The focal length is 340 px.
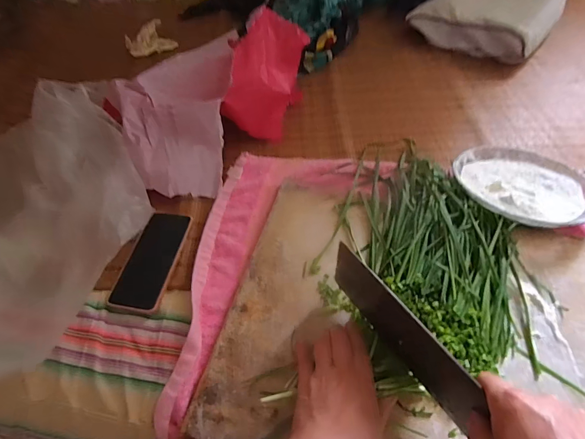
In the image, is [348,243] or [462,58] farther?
[462,58]

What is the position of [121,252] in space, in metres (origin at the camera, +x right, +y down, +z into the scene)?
(-0.251, 0.049, 0.480)

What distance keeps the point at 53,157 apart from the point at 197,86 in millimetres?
281

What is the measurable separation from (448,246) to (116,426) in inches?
17.92

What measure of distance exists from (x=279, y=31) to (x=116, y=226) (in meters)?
0.487

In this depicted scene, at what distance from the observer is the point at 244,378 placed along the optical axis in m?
0.393

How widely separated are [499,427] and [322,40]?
748mm

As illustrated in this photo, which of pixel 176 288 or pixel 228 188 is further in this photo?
pixel 228 188

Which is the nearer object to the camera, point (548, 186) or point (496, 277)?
point (496, 277)

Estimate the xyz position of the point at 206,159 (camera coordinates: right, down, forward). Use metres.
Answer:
(-0.153, -0.105, 0.587)

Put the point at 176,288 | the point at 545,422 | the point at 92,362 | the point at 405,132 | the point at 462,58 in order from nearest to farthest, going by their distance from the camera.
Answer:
the point at 545,422, the point at 92,362, the point at 176,288, the point at 405,132, the point at 462,58

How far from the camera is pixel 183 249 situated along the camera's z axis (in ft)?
1.626

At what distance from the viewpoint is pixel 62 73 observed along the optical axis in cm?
72.8

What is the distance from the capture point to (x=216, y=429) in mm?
360

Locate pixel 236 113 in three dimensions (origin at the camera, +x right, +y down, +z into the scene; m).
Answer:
(-0.100, -0.184, 0.588)

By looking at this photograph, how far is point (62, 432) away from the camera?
0.391 m

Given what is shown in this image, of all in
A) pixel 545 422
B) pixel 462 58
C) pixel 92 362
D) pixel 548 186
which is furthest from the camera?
pixel 462 58

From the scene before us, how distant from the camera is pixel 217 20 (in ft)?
2.908

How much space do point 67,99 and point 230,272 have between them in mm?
375

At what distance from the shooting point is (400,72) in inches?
30.74

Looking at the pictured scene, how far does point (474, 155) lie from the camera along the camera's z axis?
576mm

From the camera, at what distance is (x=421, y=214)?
0.489 metres

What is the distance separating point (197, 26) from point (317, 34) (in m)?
0.336
